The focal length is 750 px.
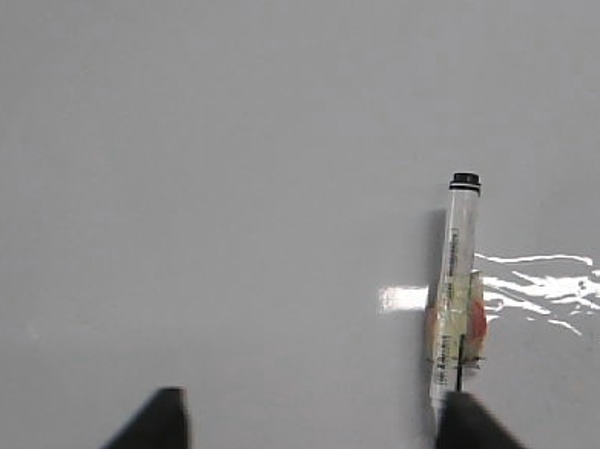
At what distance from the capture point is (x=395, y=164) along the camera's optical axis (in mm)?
403

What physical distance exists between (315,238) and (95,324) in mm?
123

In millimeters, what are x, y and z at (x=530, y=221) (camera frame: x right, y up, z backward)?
(120, 2, -394)

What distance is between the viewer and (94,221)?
0.406 meters

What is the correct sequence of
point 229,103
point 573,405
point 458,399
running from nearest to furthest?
point 458,399 < point 573,405 < point 229,103

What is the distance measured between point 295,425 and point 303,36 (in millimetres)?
208

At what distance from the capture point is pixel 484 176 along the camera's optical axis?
39.9 cm

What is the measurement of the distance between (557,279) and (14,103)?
305 millimetres

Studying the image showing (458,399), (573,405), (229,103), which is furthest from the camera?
(229,103)

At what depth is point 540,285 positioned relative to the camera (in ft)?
1.275

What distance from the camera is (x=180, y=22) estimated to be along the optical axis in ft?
1.380

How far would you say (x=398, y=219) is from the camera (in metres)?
0.398

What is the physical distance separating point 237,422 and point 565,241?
0.635 feet

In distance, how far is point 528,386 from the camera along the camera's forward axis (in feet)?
1.255

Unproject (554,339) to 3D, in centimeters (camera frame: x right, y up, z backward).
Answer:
(13.0, -5.9, -38.5)

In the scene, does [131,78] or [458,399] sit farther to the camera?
[131,78]

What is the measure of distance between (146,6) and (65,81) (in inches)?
2.40

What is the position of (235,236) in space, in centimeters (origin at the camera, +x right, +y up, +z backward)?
(-3.4, -0.7, -40.1)

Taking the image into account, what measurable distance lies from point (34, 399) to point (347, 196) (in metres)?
0.193

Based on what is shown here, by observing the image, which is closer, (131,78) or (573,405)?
(573,405)

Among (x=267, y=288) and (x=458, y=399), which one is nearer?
(x=458, y=399)

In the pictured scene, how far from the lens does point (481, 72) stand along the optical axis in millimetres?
408

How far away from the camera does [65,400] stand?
15.44 inches
